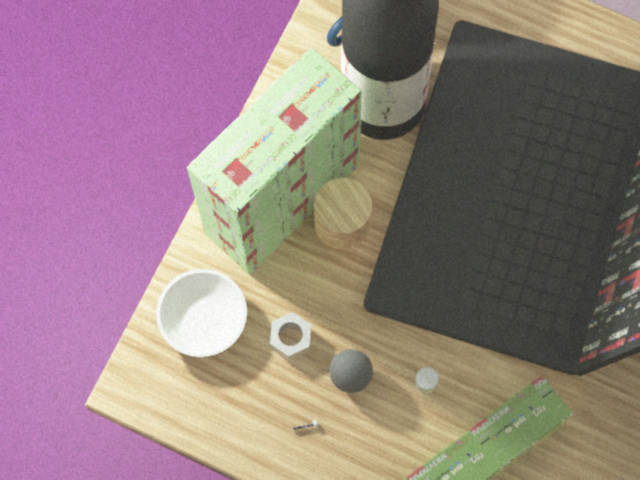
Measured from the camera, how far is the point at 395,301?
5.326ft

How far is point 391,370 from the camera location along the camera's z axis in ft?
5.299

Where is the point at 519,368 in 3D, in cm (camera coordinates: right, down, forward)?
(19.7, 12.7, 161.4)

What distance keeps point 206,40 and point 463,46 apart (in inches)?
29.85

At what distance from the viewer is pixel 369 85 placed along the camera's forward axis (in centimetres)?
155.5

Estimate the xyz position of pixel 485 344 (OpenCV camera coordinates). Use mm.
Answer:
(163, 103, 1610)

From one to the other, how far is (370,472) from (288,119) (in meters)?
0.360

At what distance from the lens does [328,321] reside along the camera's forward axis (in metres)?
1.631

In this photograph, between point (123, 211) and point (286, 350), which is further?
point (123, 211)

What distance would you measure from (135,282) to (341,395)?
0.733 metres

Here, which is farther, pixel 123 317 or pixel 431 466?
pixel 123 317

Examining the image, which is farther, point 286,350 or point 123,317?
point 123,317

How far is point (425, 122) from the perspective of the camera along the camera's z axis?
5.508 feet

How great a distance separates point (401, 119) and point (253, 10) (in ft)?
2.662

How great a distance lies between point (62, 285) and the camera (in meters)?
2.280

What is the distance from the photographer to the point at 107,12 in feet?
7.880

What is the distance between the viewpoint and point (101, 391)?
161.2cm
